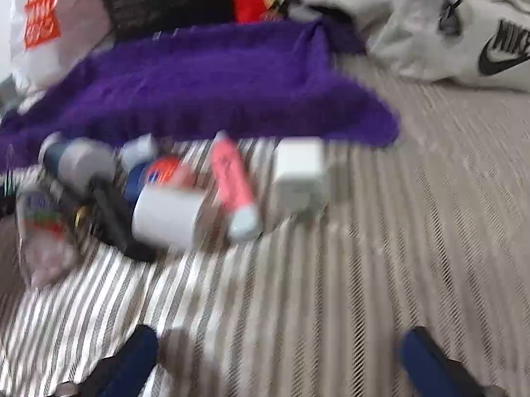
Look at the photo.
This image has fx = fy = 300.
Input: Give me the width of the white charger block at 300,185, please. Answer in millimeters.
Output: 26mm
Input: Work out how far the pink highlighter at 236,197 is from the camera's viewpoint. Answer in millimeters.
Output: 157mm
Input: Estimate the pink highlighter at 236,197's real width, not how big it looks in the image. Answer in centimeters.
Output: 1.7cm
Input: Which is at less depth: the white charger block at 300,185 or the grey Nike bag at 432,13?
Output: The white charger block
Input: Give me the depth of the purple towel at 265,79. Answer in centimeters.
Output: 24.6cm
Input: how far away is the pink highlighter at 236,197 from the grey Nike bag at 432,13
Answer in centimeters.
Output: 25.0cm
